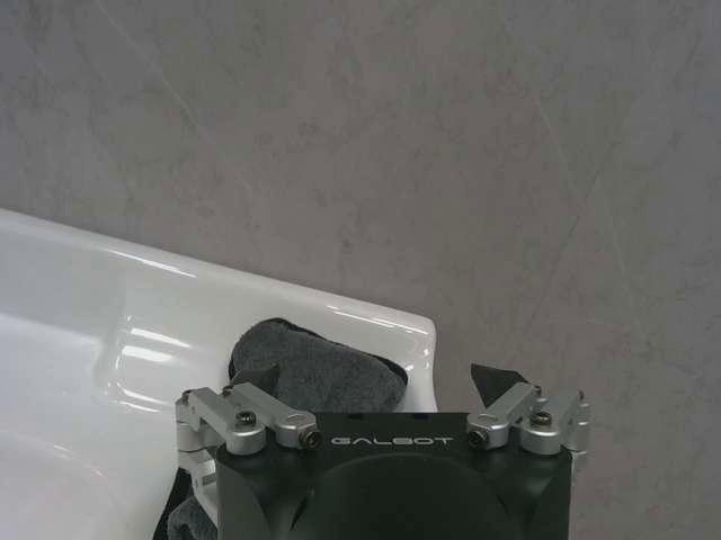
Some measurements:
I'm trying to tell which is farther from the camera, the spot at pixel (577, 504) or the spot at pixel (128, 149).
the spot at pixel (577, 504)

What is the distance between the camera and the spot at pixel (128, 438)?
about 251mm

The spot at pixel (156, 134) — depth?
about 292mm

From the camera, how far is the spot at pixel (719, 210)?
about 318mm

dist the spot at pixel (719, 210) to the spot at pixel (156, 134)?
about 402mm

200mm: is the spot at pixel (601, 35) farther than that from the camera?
yep

